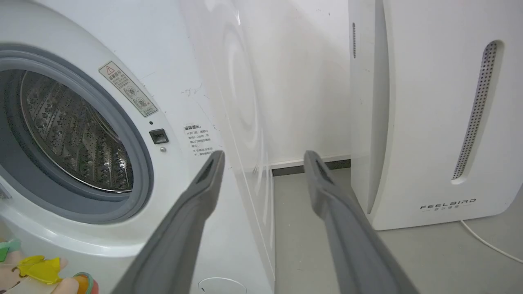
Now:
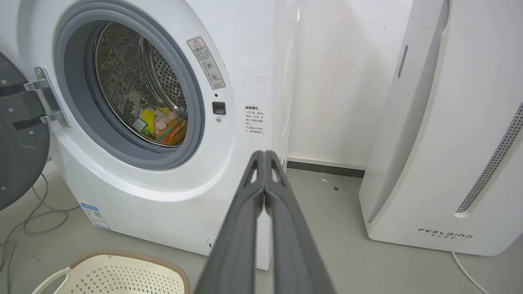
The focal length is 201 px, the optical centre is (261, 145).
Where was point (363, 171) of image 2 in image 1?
[349, 160]
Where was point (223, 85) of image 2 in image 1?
[154, 109]
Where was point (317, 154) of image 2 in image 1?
[299, 154]
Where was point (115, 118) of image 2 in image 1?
[62, 174]
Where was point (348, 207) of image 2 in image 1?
hidden
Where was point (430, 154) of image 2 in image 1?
[408, 127]
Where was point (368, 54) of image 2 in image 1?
[320, 42]
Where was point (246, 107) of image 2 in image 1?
[185, 128]
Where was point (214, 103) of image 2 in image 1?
[152, 133]
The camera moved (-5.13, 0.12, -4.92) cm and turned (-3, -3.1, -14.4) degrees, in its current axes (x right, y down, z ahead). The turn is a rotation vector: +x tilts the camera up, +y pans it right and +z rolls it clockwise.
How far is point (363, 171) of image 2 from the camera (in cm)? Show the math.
Same point in image 1: (349, 160)
Lens distortion: small
Corrected for the turn = (349, 160) rotated by (3, 3.1, 14.4) degrees = (356, 173)
Parallax in x = 356 - 363 = -7 px, too small to triangulate
Depth by eye: about 89.3 cm
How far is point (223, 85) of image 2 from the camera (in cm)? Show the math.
Same point in image 1: (154, 109)
Lens distortion: small
Corrected for the turn = (154, 109) rotated by (3, 3.1, 14.4) degrees = (179, 75)
Parallax in x = 179 - 223 = -44 px
Pixels from centre = 179 - 261 = -82 px
Depth = (focal length * move right - pixels from centre * move ahead) / parallax = (201 * (-5.13) - (-82) * (-4.92)) / (-44) = (-1031.13 - 403.44) / (-44) = -1434.57 / (-44) = 32.6 cm
